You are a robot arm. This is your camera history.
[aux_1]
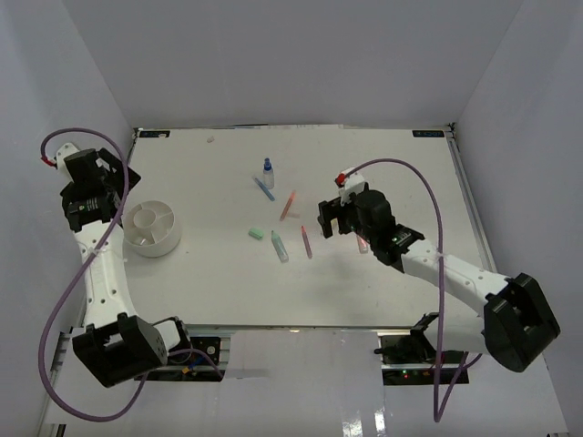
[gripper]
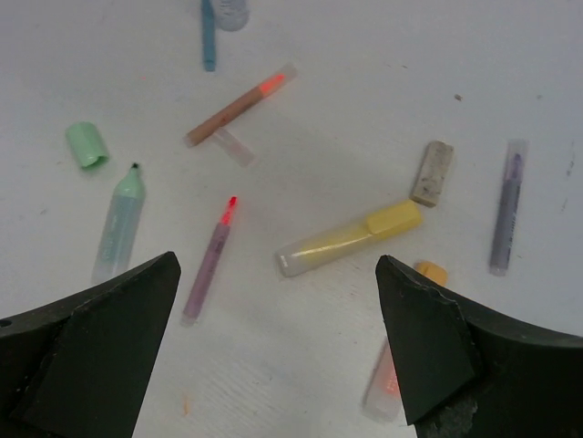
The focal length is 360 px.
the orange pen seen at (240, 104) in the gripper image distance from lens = 31.2 cm
